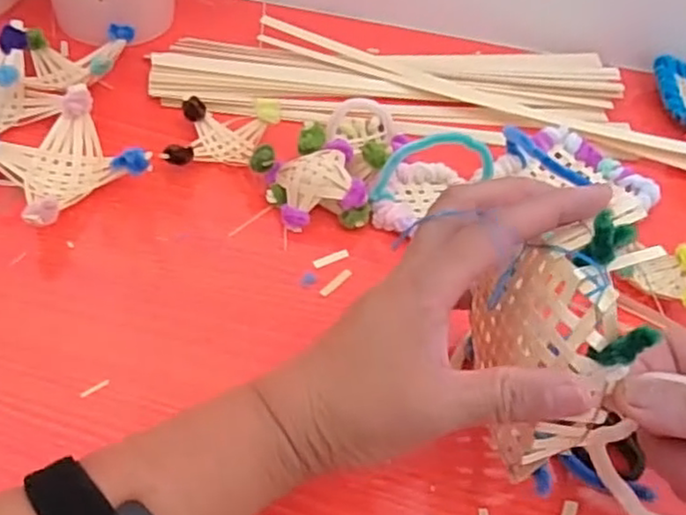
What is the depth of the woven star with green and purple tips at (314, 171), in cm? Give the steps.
Edges: (250, 157), (388, 157)
Physical size ≈ 8.7 cm
Size in the image = 388 - 250 = 138 px
Focal length ≈ 670 px
Distance from the camera = focal length × physical size / size in the image = 670 × 8.7 / 138 = 42.2 cm
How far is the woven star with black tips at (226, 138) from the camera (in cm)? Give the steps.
Edges: (159, 155), (276, 106)
Physical size ≈ 8.3 cm
Size in the image = √((276 - 159)² + (155 - 106)²) = 127 px
Distance from the camera = focal length × physical size / size in the image = 670 × 8.3 / 127 = 43.8 cm
